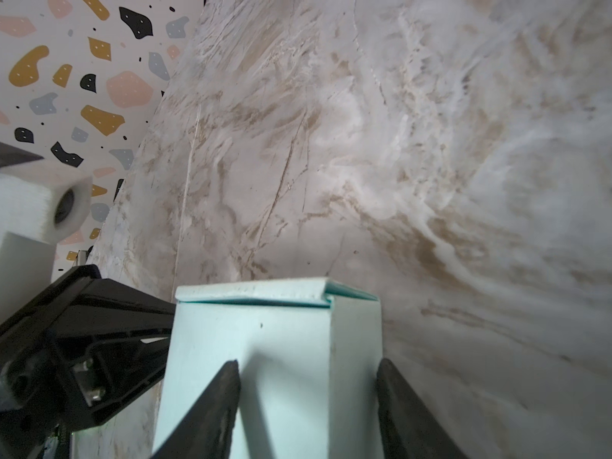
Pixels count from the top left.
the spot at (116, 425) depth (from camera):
243 mm
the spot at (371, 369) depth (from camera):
95 mm
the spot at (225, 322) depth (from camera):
111 mm
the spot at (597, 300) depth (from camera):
72 mm
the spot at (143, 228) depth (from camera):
316 mm
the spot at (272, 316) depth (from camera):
95 mm
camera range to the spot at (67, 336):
127 mm
